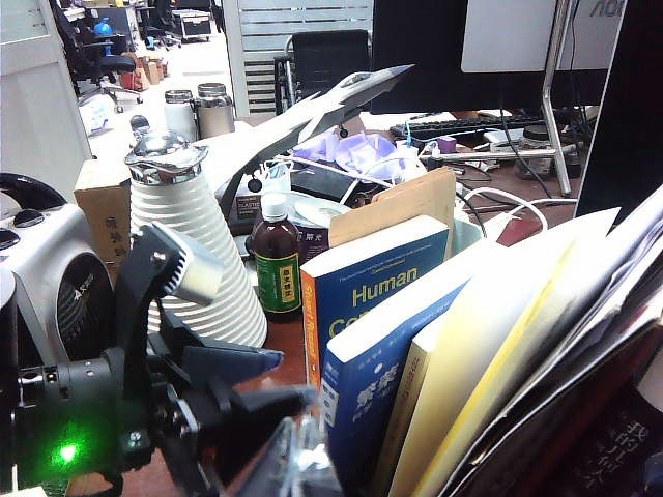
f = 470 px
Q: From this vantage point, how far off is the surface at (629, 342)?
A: About 5.9in from the camera.
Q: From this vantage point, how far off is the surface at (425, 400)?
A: About 10.2in from the camera.
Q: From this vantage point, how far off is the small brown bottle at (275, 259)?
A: About 23.1in from the camera.
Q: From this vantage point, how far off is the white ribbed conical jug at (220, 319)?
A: About 21.2in from the camera.
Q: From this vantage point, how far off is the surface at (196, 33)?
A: About 200.7in from the camera.
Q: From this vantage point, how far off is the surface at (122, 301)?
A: About 9.7in from the camera.
